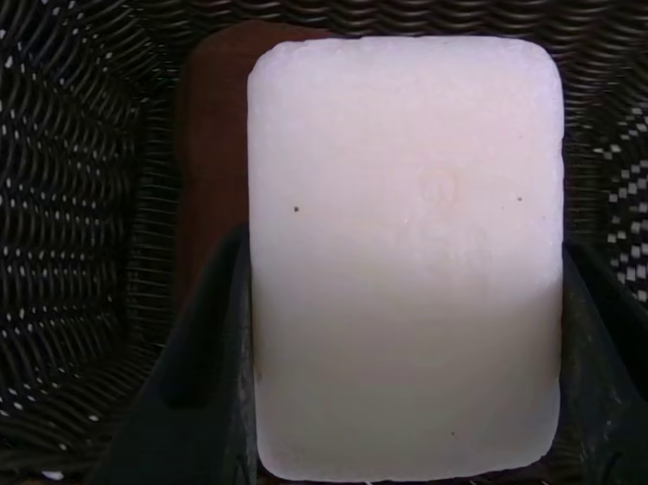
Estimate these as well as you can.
In real life, the white bar is about 3.5 inches long.
A grasp on the white bar requires a jaw opening of about 2.4 inches.
In this photo, of the rolled brown towel and the white bar, the more distant one is the rolled brown towel.
